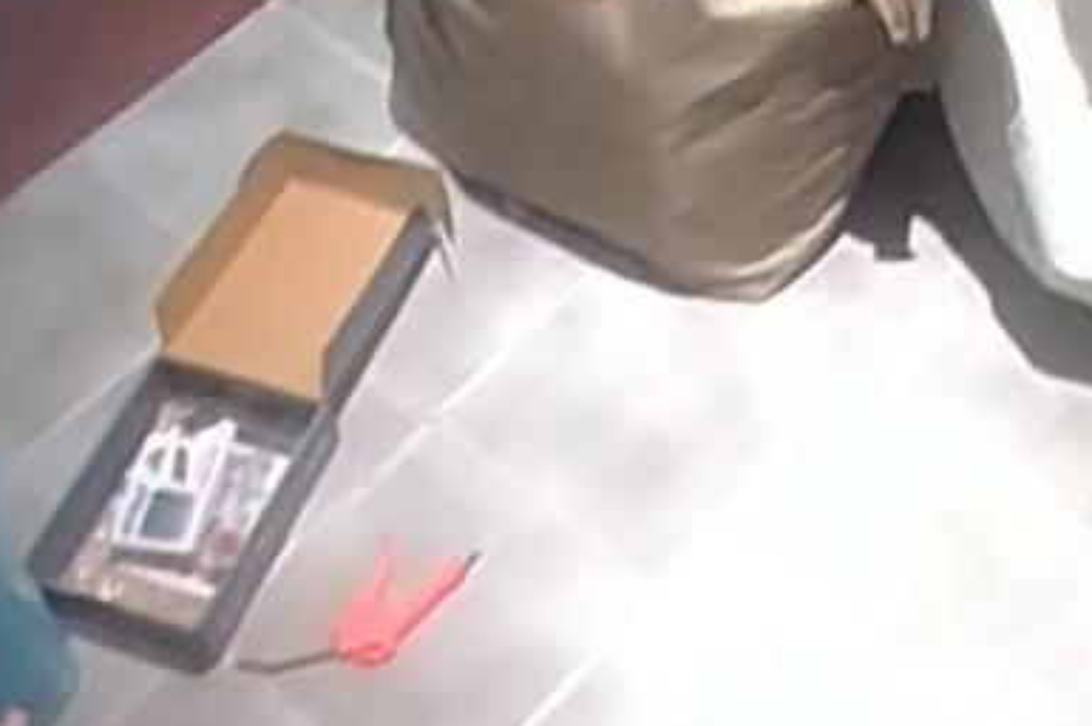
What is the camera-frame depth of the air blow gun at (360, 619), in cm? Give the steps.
Edge pixels: (235, 669), (479, 553)
True size across the line of sight ≈ 24.9 cm
Size in pixels = √((479 − 235)² + (669 − 553)²) = 270 px
Focal length ≈ 1750 px
Distance = focal length × true size ÷ size in pixels = 1750 × 24.9 ÷ 270 = 161.4 cm
